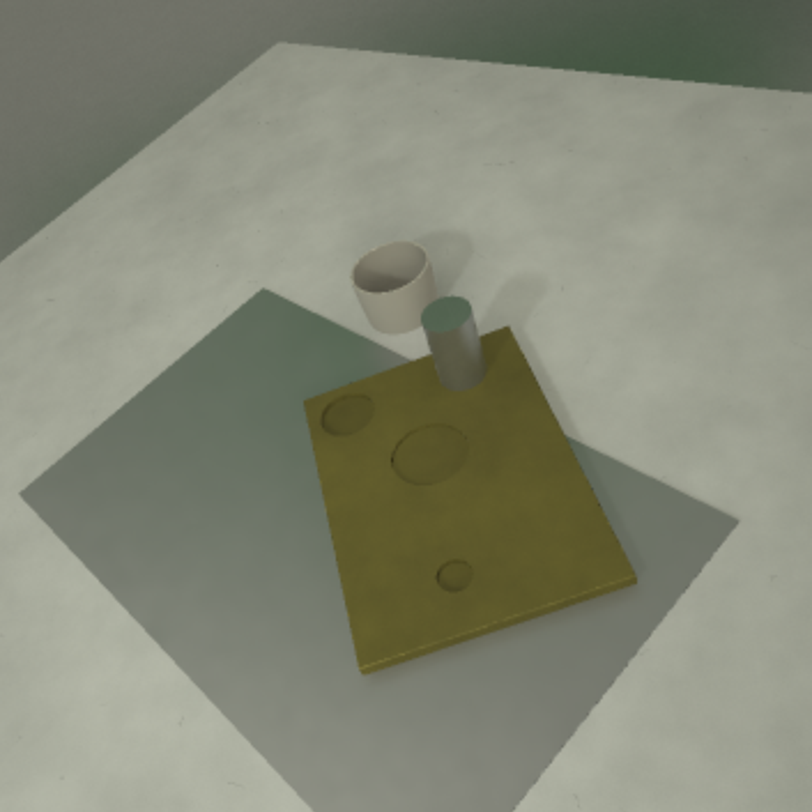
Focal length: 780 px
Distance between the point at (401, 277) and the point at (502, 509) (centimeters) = 22.8
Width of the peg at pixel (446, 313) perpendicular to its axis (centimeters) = 3.0
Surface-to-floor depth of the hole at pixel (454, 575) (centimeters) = 0.4
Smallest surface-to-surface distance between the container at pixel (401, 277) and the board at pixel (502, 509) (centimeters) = 3.9
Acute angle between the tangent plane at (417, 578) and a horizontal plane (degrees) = 0
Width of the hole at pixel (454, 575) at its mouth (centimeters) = 2.0
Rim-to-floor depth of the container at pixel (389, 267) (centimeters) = 3.1
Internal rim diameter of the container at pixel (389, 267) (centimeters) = 5.2
